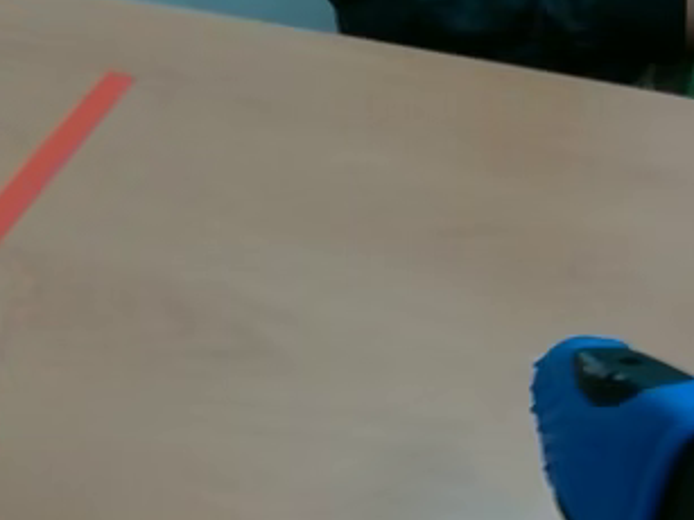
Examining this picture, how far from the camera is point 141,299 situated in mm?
420

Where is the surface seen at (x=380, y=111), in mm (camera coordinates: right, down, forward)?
(20, -88, 547)

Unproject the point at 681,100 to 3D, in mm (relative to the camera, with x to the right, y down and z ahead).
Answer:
(214, -101, 577)

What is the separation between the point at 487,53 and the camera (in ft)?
2.485

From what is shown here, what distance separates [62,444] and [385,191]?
0.223 meters

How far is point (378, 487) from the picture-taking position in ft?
1.150

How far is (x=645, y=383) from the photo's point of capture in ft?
0.329

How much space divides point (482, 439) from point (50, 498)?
0.581 feet

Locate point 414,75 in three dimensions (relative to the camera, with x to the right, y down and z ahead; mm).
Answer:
(43, -117, 580)

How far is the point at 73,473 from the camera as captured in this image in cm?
34.6

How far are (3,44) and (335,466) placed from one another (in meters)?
0.382

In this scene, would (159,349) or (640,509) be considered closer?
(640,509)

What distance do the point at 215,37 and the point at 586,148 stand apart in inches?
9.89

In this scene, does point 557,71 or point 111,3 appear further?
point 557,71

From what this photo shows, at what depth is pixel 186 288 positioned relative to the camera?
1.400 ft

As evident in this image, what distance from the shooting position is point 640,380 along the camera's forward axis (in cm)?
10.1

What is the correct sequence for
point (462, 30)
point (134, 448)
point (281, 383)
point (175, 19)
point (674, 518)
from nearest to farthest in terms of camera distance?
1. point (674, 518)
2. point (134, 448)
3. point (281, 383)
4. point (175, 19)
5. point (462, 30)

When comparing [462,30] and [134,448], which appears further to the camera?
[462,30]

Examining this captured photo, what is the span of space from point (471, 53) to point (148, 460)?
0.512 metres

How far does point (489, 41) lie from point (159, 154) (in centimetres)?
35.7

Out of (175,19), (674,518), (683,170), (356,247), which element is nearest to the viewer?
(674,518)

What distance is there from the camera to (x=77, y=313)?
41.1 centimetres

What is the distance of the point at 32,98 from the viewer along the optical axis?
0.537 meters
